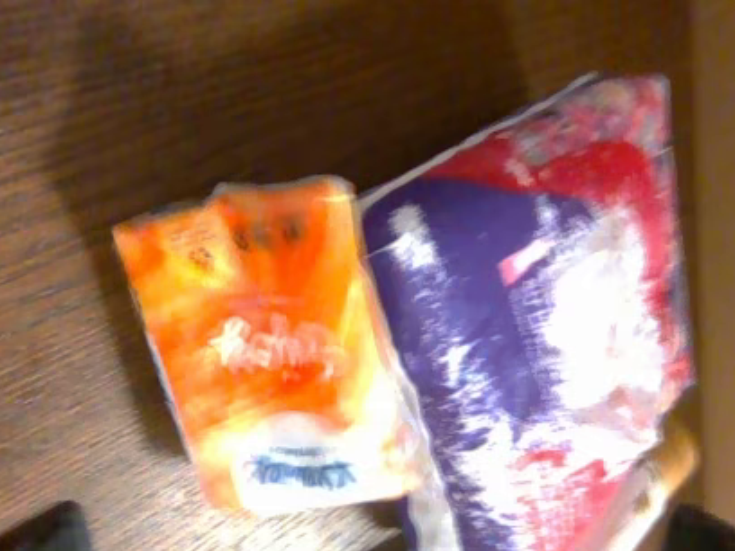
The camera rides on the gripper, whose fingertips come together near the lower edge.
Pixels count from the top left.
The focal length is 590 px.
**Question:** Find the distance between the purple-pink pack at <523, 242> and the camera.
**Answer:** 14.8 centimeters

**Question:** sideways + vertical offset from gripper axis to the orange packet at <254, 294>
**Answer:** 2.6 centimeters to the left, 2.1 centimeters up

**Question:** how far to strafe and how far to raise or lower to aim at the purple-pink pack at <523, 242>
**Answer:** 3.9 centimeters to the right, 2.8 centimeters up

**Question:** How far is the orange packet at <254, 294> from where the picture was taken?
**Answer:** 13.6 centimeters

